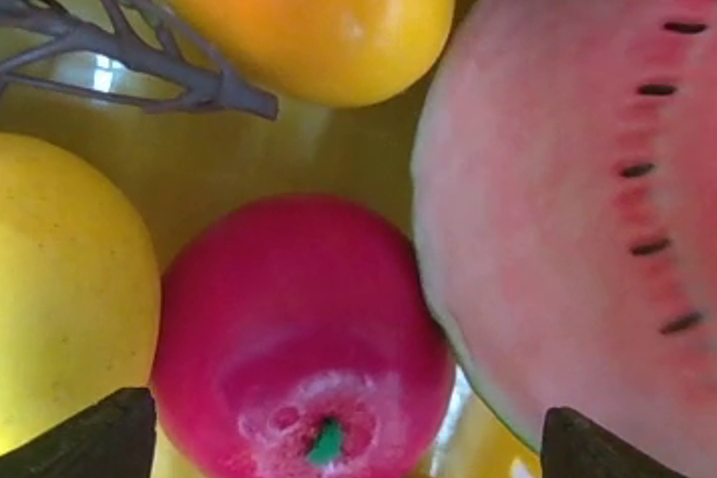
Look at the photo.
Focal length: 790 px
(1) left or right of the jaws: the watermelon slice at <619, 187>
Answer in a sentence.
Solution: For the watermelon slice at <619, 187>, it's right.
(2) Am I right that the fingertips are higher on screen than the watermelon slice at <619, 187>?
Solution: No.
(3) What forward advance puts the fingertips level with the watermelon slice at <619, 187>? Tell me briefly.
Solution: About 36 millimeters along the axis.
